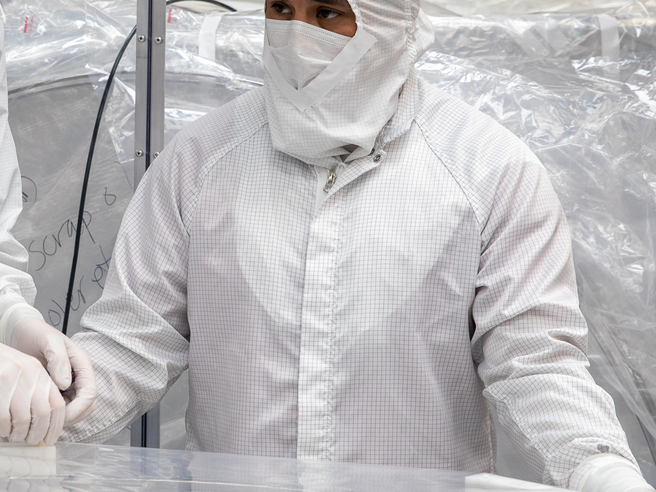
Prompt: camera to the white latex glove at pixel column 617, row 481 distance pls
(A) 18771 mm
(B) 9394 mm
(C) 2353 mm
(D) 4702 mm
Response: (C) 2353 mm

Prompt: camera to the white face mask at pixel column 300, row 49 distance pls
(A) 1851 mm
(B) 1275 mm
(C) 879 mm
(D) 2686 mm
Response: (D) 2686 mm

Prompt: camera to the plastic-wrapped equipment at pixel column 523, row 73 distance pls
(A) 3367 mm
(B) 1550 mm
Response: (A) 3367 mm

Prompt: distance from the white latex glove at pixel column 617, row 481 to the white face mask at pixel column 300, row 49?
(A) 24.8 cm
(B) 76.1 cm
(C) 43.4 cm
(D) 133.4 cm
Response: (B) 76.1 cm

